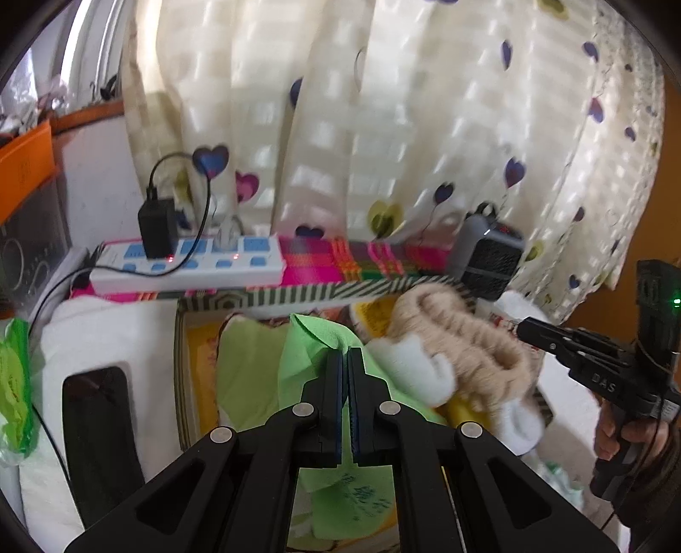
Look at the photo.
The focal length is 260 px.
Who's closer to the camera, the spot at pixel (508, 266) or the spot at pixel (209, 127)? The spot at pixel (209, 127)
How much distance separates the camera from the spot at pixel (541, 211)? 40.0 centimeters
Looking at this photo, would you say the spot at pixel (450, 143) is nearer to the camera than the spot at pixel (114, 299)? No
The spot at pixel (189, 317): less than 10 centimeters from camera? No
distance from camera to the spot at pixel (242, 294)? 21.9 centimeters
